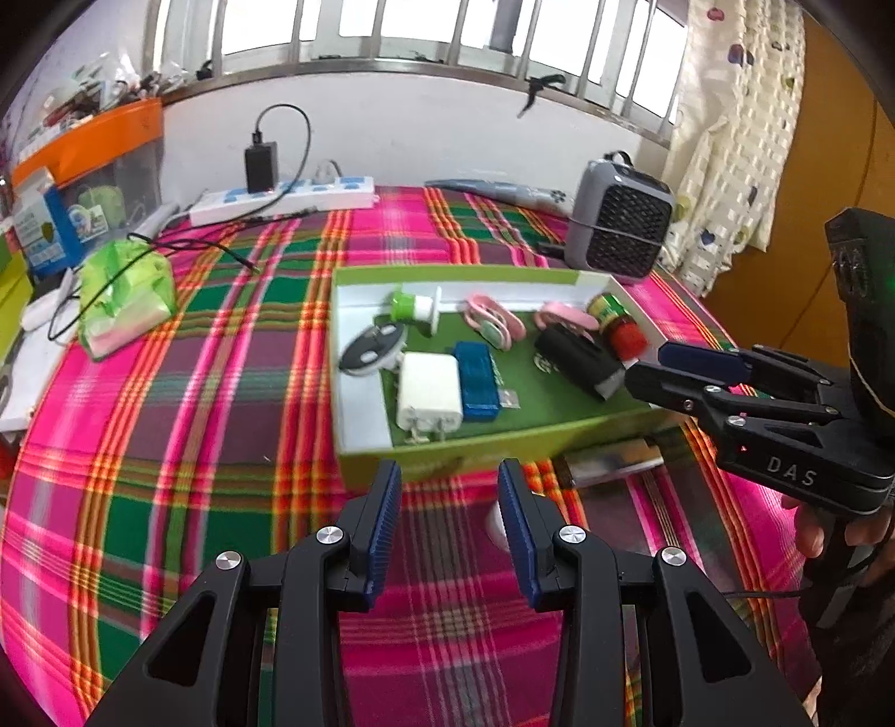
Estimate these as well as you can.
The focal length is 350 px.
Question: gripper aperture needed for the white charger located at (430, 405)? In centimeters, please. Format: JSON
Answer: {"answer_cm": 3.2}

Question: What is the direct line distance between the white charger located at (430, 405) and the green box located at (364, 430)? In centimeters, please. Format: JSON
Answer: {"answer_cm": 3.8}

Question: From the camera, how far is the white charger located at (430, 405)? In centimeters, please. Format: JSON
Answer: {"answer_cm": 17.2}

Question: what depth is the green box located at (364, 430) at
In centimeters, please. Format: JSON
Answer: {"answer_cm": 17.8}

